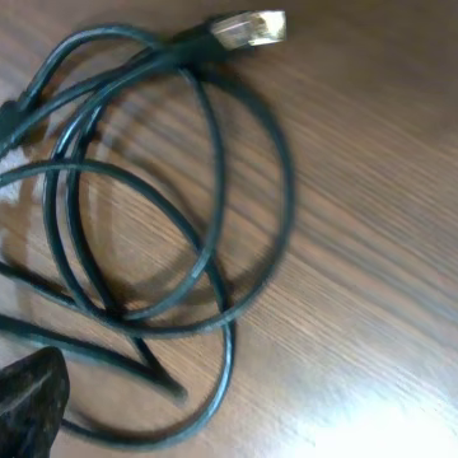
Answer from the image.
Q: How big is the sideways gap from the hand to the silver-tipped plug, and which way? Use a full sentence.
A: The lateral offset of the silver-tipped plug from the gripper fingertips is 0.7 centimetres left.
Q: Along the line the hand is pointing, how far ahead of the fingertips does the silver-tipped plug lie? Use a full sentence.
A: The gripper's remaining advance to be level with the silver-tipped plug is 12.1 centimetres.
